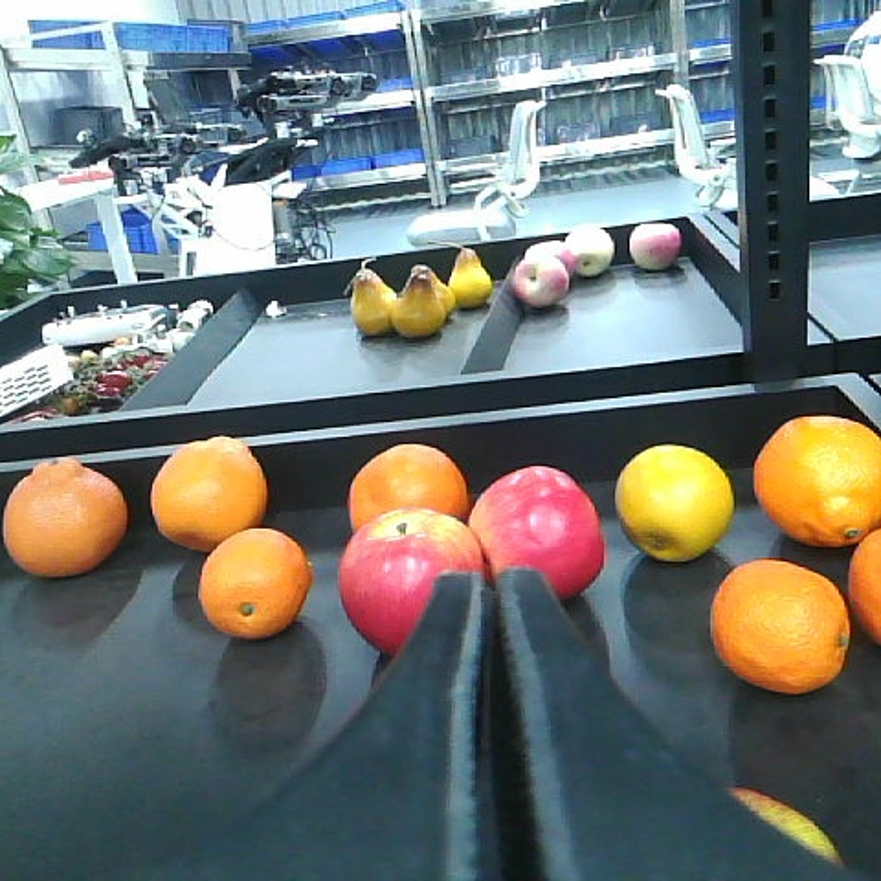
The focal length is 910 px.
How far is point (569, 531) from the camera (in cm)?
59.9
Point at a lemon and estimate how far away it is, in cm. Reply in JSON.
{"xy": [676, 500], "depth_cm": 63.1}
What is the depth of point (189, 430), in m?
0.920
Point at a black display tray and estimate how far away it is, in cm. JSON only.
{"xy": [89, 725], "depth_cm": 58.6}
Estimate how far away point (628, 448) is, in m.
0.801
